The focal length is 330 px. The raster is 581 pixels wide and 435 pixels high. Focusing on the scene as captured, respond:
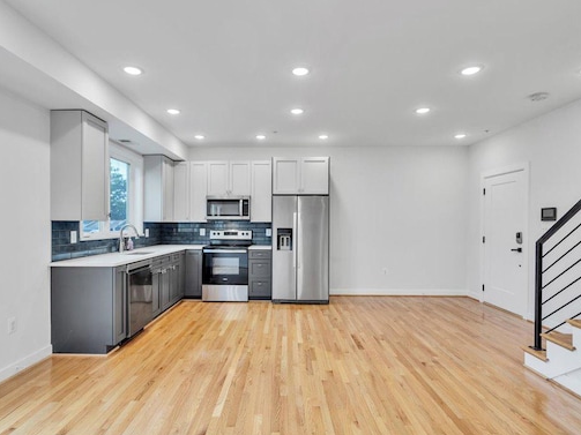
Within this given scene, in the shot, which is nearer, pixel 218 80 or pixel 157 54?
pixel 157 54

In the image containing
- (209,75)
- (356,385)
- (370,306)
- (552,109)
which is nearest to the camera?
(356,385)

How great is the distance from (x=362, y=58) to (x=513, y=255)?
372 cm

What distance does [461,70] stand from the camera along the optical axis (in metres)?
3.06

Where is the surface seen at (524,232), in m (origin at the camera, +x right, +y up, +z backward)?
(3.12, -0.21, -4.52)

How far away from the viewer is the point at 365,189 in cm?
590

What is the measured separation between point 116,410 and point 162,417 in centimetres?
36

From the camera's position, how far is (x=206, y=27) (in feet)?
7.52

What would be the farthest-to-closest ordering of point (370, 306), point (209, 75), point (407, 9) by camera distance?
point (370, 306), point (209, 75), point (407, 9)

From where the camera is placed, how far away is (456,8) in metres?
2.17

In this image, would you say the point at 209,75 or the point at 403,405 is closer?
the point at 403,405

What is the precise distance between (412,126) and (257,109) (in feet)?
7.46

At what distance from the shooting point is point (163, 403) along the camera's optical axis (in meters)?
2.25

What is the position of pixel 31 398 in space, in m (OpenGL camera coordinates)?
(-1.89, -1.33, -2.25)

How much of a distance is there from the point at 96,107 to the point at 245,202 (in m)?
2.82

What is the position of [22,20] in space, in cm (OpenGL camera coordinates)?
(-178, 131, -210)

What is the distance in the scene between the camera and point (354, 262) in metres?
5.86

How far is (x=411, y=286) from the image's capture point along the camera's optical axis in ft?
19.3

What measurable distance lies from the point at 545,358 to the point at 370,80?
2874mm

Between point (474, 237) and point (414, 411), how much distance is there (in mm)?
4197

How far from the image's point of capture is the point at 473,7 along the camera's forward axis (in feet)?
7.12

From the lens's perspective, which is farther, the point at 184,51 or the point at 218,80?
the point at 218,80

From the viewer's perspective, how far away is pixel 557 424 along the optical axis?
7.09 feet
